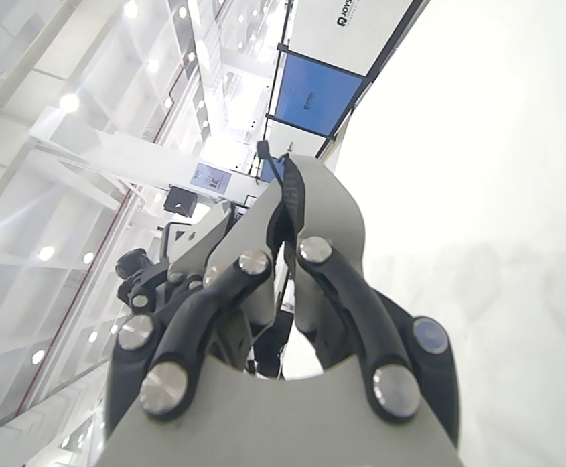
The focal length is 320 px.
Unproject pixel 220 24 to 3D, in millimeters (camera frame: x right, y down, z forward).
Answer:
(-1321, -4533, 5873)

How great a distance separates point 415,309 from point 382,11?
2747 millimetres

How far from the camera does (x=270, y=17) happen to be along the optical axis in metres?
5.904

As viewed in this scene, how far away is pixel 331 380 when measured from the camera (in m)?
0.069

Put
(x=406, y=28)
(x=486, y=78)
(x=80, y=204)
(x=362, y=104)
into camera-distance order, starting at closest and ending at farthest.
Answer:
(x=486, y=78), (x=362, y=104), (x=406, y=28), (x=80, y=204)

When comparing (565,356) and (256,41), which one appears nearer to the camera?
(565,356)

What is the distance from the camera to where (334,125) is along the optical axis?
3.747 metres

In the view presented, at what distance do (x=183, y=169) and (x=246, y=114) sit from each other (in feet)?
6.588

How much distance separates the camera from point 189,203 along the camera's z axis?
5.644 m

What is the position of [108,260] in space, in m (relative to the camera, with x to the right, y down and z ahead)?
(-3.564, 0.494, 6.431)

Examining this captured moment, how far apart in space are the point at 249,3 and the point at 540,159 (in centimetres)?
760.5

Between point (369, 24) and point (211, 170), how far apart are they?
3.792 meters

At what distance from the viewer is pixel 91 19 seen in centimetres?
406.5

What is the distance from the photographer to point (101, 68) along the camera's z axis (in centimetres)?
475.4

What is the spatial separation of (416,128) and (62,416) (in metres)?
8.661

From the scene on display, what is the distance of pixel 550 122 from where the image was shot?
156 millimetres

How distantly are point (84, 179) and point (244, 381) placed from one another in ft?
21.680

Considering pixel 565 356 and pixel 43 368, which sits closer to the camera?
pixel 565 356

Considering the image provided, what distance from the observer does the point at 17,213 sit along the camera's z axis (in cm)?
466.9

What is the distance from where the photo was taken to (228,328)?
8.9 centimetres

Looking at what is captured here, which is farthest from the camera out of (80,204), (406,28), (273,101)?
(80,204)

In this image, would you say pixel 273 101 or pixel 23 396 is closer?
pixel 273 101

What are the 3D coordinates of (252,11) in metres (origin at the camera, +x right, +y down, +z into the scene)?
(-0.630, -4.854, 5.871)
